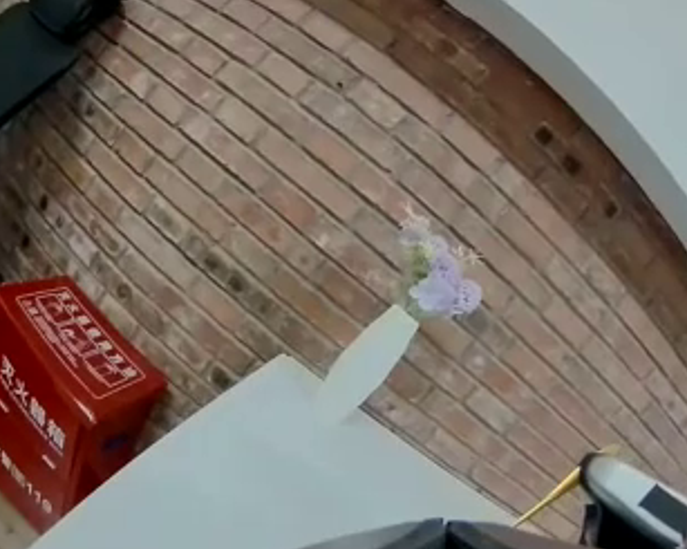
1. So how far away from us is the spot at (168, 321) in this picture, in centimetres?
70.8 centimetres
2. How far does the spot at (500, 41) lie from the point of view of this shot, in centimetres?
58.5 centimetres
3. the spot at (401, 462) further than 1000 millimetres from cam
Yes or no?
no
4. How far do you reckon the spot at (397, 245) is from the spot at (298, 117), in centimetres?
30.6 centimetres
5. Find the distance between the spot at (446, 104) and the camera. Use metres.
0.606 metres
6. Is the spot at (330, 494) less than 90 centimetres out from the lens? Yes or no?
yes
